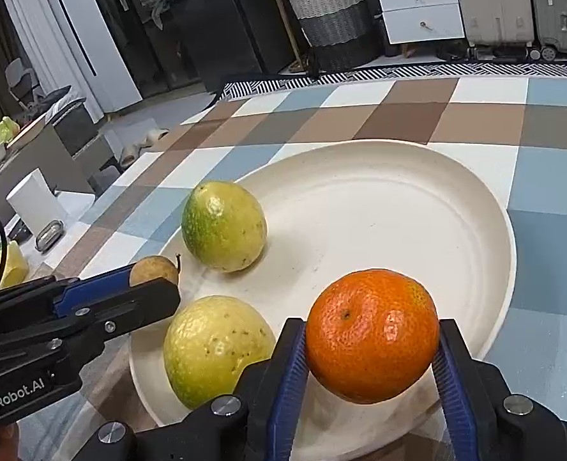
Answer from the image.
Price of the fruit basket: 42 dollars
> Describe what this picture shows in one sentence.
A black and blue gripper has a tangerine between its jaws over a cream plate with two yellow-green fruits, on a table with a checkered cloth.
> how far is the orange tangerine @ (372,336) from the small brown fruit @ (152,270) in real life
Measure in inches.
5.3 inches.
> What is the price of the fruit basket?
42 dollars
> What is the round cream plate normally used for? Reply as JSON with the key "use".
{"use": "holding or serving food"}
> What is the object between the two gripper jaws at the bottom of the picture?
an orange tangerine
